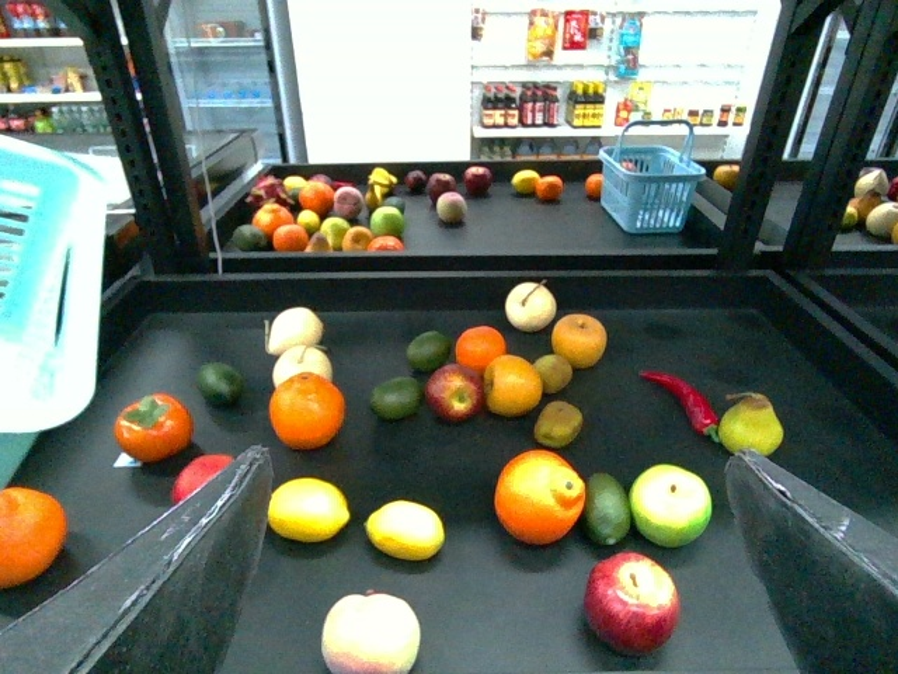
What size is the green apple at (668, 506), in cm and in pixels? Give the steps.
Actual size ≈ 8.8 cm
Edge pixels: (651, 542), (687, 469)
Size in the image = √((687 − 651)² + (542 − 469)²) = 81 px
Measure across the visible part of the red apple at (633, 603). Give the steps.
Actual size ≈ 8.1 cm
Edge pixels: (584, 603), (679, 603)
Size in the image = 679 − 584 = 95 px
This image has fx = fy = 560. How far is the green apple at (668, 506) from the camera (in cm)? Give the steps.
Distance from the camera = focal length × actual size ÷ size in the image = 560 × 8.8 ÷ 81 = 60.8 cm
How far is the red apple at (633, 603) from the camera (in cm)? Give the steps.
Distance from the camera = focal length × actual size ÷ size in the image = 560 × 8.1 ÷ 95 = 47.7 cm
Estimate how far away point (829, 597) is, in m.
0.076
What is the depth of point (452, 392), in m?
0.753
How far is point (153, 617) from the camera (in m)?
0.067
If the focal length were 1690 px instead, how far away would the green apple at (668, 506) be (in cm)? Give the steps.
Distance from the camera = focal length × actual size ÷ size in the image = 1690 × 8.8 ÷ 81 = 183.6 cm
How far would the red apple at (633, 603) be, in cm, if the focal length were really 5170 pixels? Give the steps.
Distance from the camera = focal length × actual size ÷ size in the image = 5170 × 8.1 ÷ 95 = 440.8 cm
